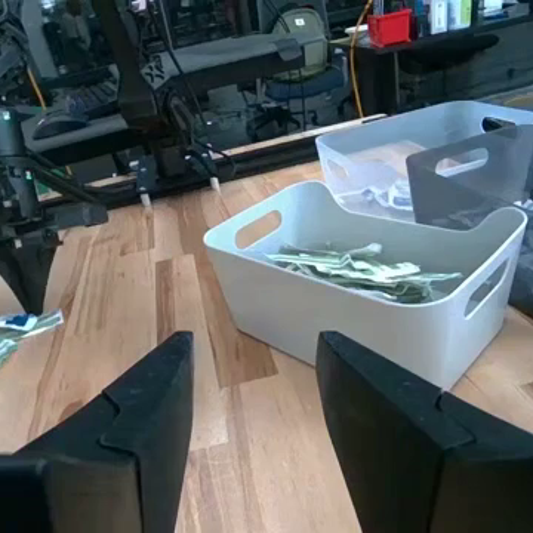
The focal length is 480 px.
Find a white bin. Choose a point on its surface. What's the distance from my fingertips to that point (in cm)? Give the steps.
Where the fingertips would meet: at (262, 349), depth ≈ 10.9 cm
White bin: at (433, 335), depth ≈ 26.1 cm
Ahead = object depth - fingertip depth = 26.1 - 10.9 = 15.2 cm
Right of the fingertips ≈ 10.8 cm
Down from the fingertips ≈ 1.9 cm
Total distance = √(ahead² + right² + down²) = √(15.2² + 10.8² + 1.9²) = 18.7 cm
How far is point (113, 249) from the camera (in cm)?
61.7
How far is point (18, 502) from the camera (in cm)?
3.6
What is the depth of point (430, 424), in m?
0.06
